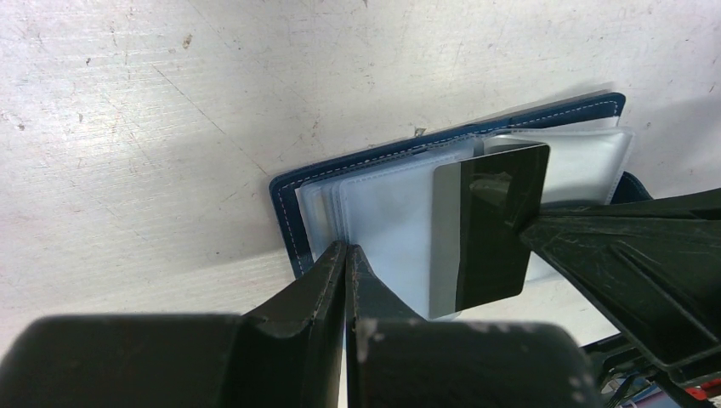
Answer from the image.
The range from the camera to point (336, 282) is 10 cm.
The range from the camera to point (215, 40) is 11 cm.
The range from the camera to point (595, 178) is 18 cm.
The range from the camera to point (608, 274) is 16 cm.
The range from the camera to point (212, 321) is 3 cm.
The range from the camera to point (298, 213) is 14 cm.
